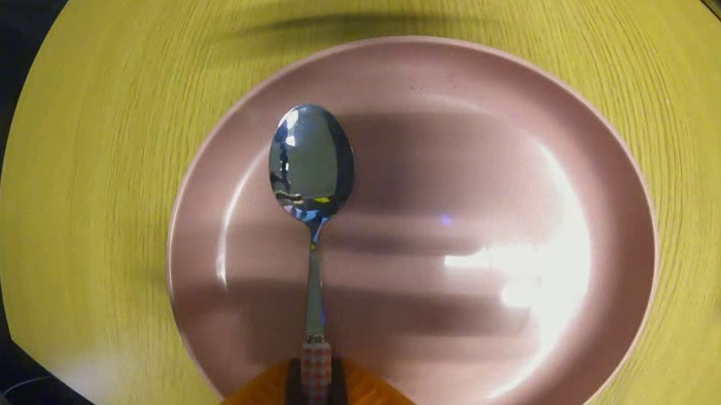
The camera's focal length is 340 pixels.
> The spoon at x=312, y=169 — depth (mm)? Format: JSON
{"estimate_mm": 148}
> What's the distance between the spot at pixel x=326, y=195 and the spot at pixel x=476, y=38 (mm)? Format: JSON
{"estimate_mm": 129}
> Distance of the spot at pixel x=476, y=38 from camera < 90mm? Format: JSON
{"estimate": false}
> the depth at the spot at pixel x=554, y=191 (mm)? Format: JSON
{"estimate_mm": 137}
> How far would I have to move to get from the spoon at x=312, y=169 to the spot at pixel x=468, y=207 in a straight line (mm)? Format: JSON
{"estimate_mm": 72}
> How distant is the spot at pixel x=262, y=135 from the spot at pixel x=495, y=328 (mm)? Format: JSON
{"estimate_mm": 151}
> How far into the scene is the spot at pixel x=262, y=135, counting from the camera (mm)? Format: JSON
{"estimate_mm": 151}
> how far between the spot at pixel x=554, y=191 and the spot at pixel x=519, y=223
Measure in mm. Format: JSON
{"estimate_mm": 24}
